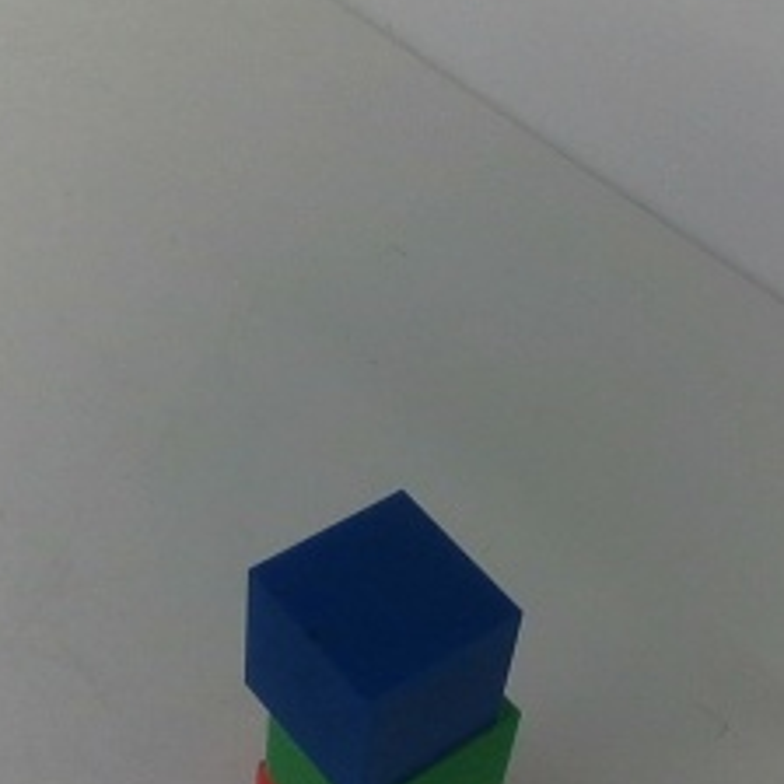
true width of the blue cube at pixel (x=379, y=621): 7 centimeters
